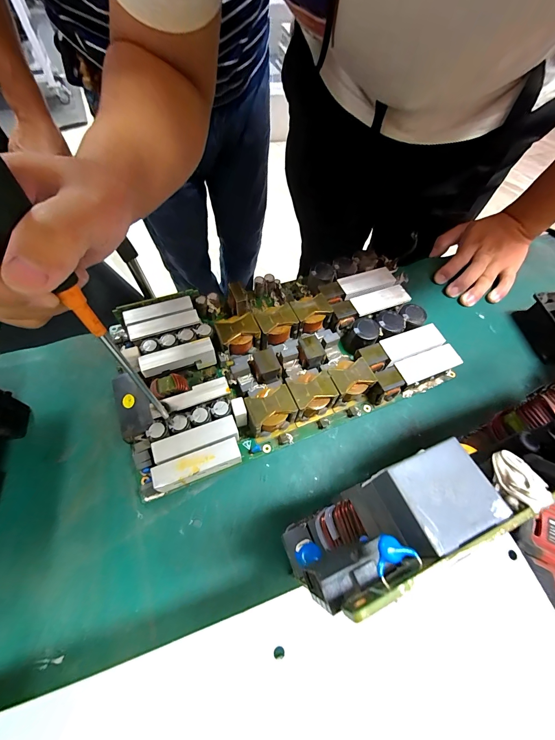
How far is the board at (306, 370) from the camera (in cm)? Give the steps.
Endpoints: (120, 433), (425, 311)
Real span ≈ 35.1 cm
Span in the image = √((425 − 120)² + (433 − 311)²) = 328 px
Focal length ≈ 300 px
Depth = focal length × real span / span in the image = 300 × 35.1 / 328 = 32.1 cm
